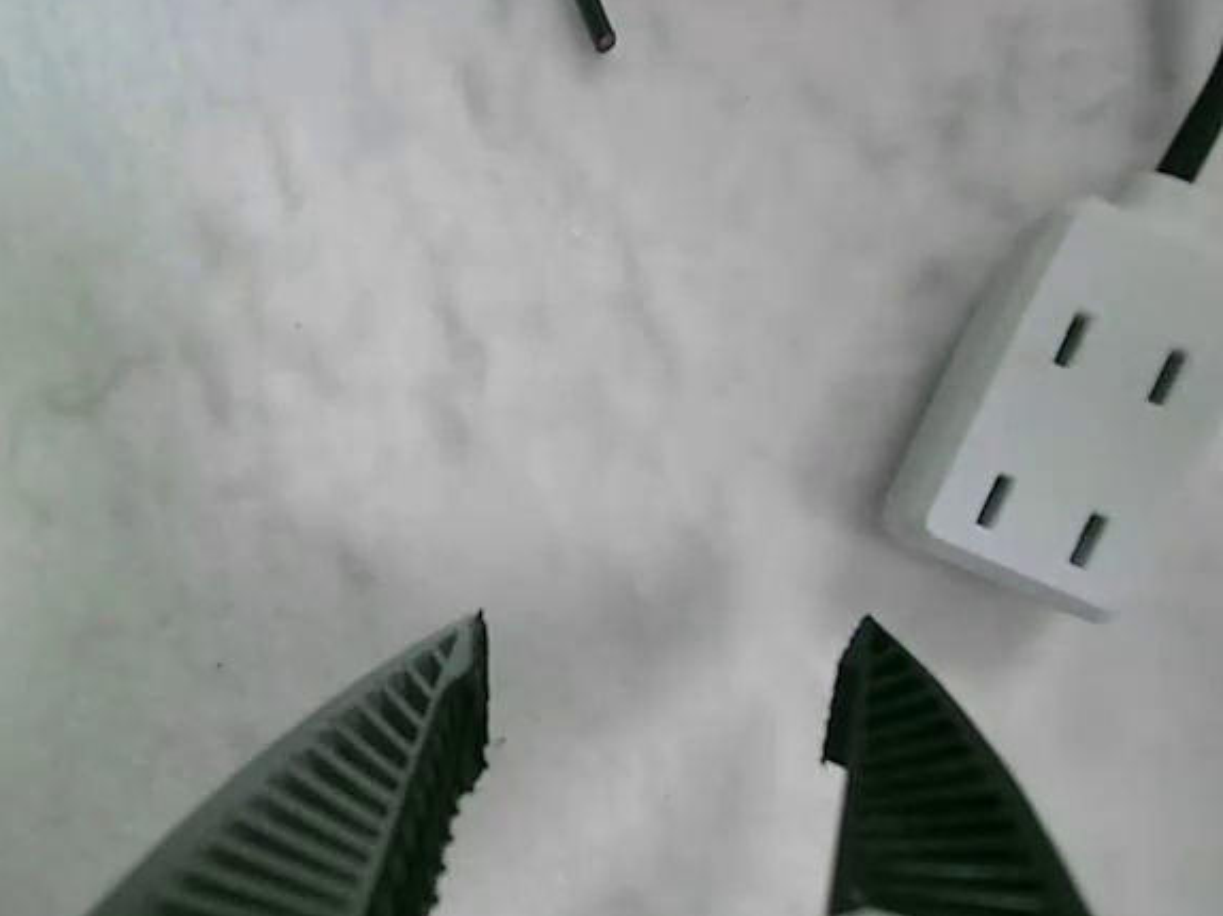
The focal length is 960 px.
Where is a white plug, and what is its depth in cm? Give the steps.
Pixel: (1074, 412)
Edge pixels: (995, 581), (1183, 184)
Size in pixels = sqrt((1183 - 995)^2 + (581 - 184)^2) = 439 px
True size: about 5.9 cm
Distance = focal length * true size / size in pixels = 960 * 5.9 / 439 = 12.9 cm
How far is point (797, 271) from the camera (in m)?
0.145
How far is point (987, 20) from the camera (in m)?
0.139
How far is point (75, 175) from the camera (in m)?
0.171
